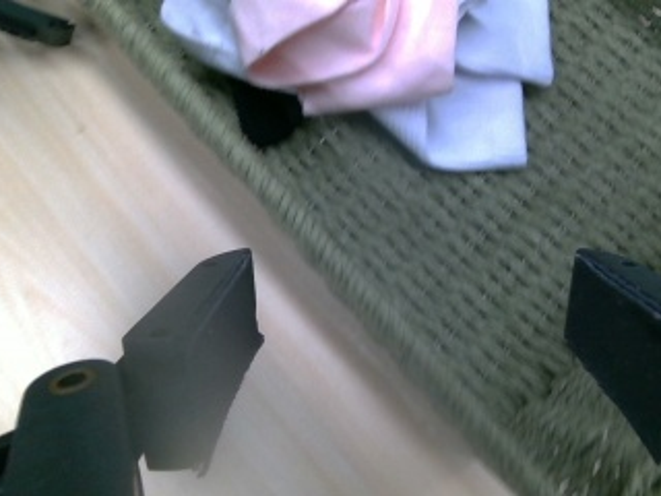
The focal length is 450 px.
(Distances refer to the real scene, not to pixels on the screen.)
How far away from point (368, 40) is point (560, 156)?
0.425 ft

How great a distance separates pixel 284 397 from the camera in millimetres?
248

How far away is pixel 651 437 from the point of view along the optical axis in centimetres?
6.8

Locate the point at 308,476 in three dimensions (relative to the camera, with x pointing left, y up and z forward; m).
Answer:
(0.011, -0.122, 0.241)

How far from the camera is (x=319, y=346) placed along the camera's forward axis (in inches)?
9.88

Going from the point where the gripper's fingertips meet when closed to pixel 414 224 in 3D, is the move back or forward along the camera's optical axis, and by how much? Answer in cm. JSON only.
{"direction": "forward", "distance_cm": 14.1}

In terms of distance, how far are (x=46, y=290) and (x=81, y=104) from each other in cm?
11.4

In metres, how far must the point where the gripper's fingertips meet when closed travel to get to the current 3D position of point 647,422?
0.058

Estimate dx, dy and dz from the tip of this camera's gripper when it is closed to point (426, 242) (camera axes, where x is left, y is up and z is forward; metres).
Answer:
(-0.035, 0.009, 0.138)

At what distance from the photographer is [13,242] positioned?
27.5 cm

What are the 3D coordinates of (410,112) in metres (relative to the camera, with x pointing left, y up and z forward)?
(-0.043, 0.072, 0.237)

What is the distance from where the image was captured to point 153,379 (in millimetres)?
68

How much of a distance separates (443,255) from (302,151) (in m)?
0.100

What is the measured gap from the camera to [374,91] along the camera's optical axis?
0.746ft

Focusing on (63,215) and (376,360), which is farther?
(63,215)

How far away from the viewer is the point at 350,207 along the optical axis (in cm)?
25.5

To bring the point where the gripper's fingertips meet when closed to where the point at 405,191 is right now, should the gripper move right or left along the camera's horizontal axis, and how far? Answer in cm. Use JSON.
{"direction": "right", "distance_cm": 2.5}

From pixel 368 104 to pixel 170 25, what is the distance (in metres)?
0.111

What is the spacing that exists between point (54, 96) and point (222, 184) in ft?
0.396

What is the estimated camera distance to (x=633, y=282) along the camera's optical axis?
76mm

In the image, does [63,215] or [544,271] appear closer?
[544,271]

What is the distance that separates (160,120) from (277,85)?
8.9 centimetres

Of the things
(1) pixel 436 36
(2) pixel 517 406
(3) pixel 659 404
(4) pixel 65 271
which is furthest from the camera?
(4) pixel 65 271

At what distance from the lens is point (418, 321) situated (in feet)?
0.796

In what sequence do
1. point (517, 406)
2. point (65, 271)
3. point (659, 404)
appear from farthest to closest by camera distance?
point (65, 271) > point (517, 406) > point (659, 404)

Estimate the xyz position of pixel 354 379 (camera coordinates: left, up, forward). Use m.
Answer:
(-0.014, -0.072, 0.246)

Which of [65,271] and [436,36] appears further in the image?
[65,271]
